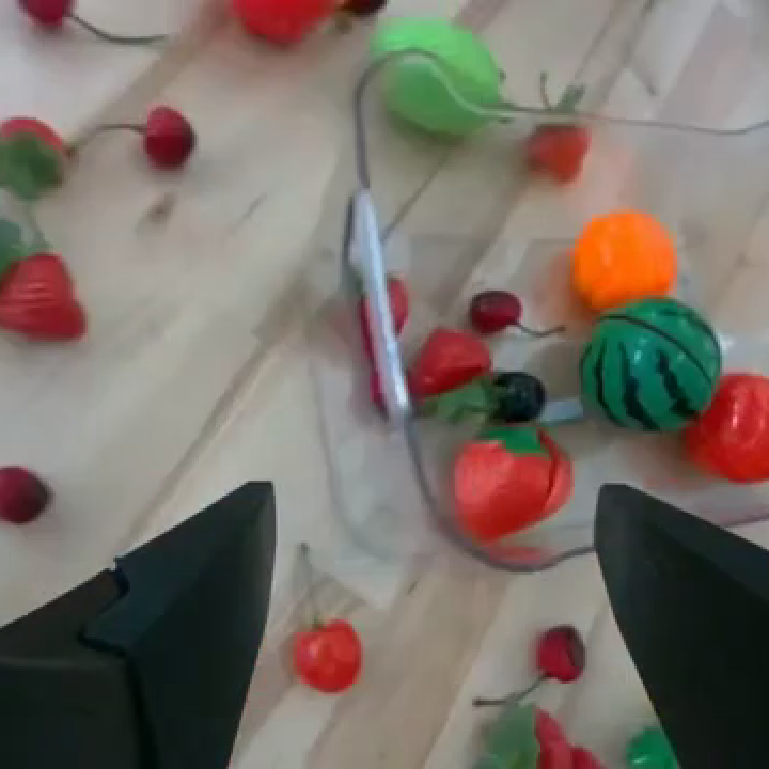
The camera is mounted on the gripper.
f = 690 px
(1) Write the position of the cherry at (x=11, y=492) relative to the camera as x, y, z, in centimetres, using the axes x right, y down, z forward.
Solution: -12.1, 3.3, 22.9
